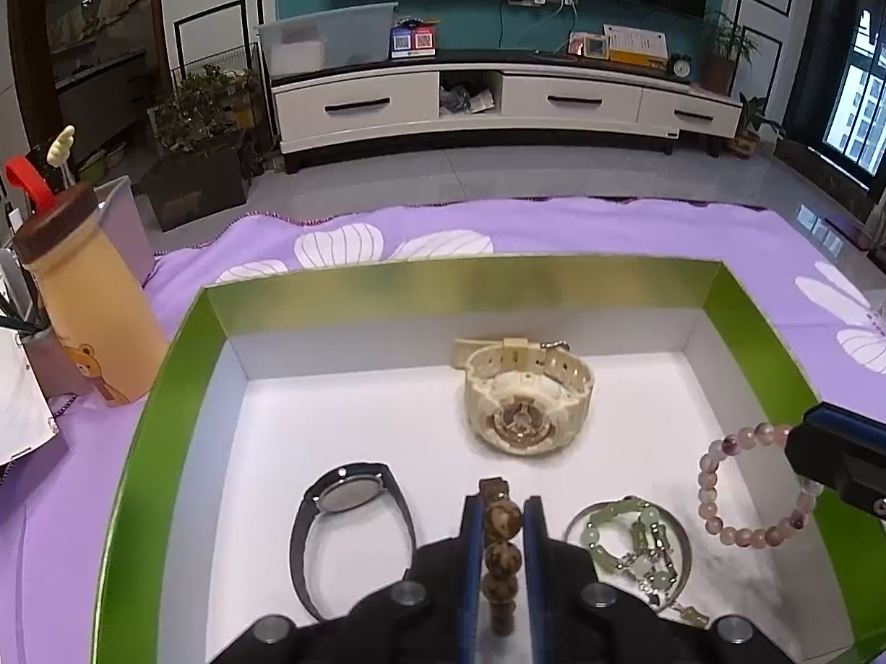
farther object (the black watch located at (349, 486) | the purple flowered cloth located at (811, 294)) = purple flowered cloth
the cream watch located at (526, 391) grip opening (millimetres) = 58
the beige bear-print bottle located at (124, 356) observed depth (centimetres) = 20
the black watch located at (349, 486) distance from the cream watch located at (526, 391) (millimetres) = 85
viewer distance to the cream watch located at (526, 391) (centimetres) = 19
